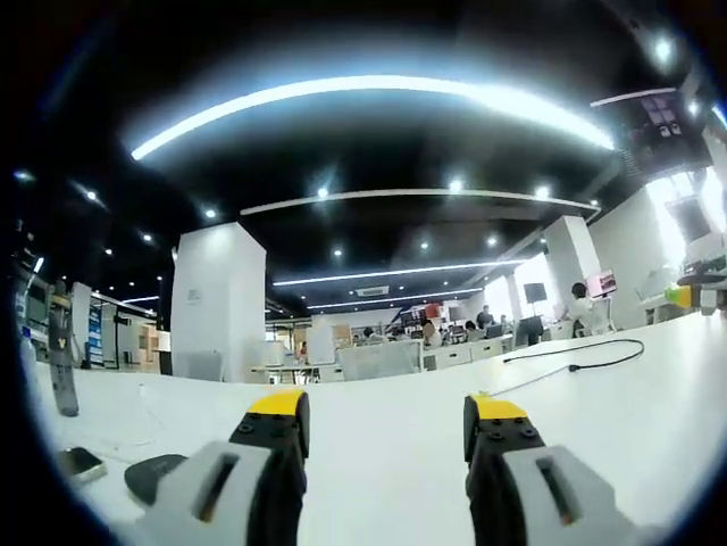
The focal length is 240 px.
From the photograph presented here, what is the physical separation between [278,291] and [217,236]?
3.10m

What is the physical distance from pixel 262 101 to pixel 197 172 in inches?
65.61

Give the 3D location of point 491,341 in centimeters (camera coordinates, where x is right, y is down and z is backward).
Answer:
(121.7, 68.9, -241.7)

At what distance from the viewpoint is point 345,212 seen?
3541mm

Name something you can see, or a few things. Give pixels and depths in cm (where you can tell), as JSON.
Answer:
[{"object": "black data cable", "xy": [573, 367]}, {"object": "phone", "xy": [80, 462]}, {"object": "white desk", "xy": [387, 443], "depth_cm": 30.7}, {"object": "white pillar", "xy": [215, 307], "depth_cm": 226.4}]

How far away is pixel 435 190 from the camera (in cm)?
286.5

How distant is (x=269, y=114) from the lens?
1.68 metres

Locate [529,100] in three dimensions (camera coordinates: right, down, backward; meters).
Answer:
(1.245, -1.506, -1.296)

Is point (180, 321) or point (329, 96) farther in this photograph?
point (180, 321)

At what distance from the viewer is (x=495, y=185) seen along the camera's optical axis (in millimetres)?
3115

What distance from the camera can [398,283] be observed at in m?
5.59

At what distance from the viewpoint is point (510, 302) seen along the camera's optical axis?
5859 mm

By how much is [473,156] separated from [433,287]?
352.8cm

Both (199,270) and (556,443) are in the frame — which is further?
(199,270)

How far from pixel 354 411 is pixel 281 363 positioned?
216.1 cm

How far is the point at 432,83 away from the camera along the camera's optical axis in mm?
1252

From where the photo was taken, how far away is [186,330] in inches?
83.88
